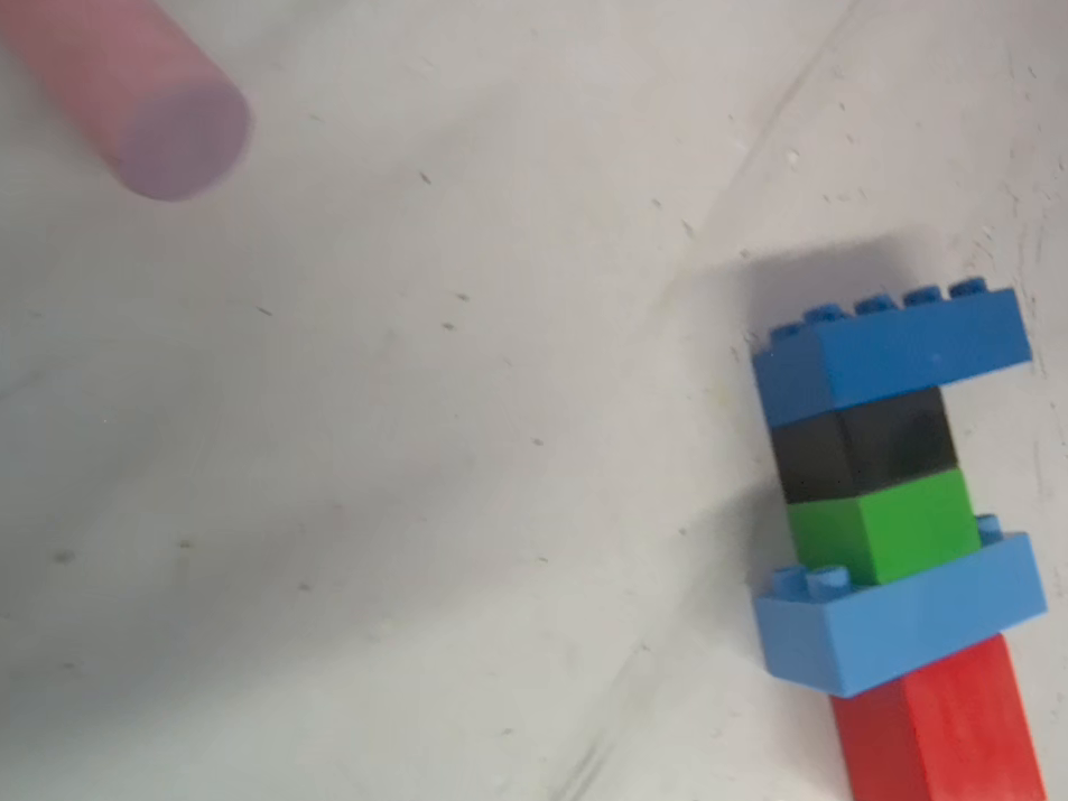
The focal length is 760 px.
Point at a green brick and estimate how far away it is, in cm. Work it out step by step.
Pixel: (891, 532)
Opposite edges: (796, 552), (973, 514)
Size in the image = √((973 − 796)² + (552 − 514)²) = 181 px
Physical size ≈ 4.5 cm
Distance = focal length × physical size ÷ size in the image = 760 × 4.5 ÷ 181 = 18.9 cm
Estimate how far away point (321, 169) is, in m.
0.173
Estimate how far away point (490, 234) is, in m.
0.185
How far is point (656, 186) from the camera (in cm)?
20.4
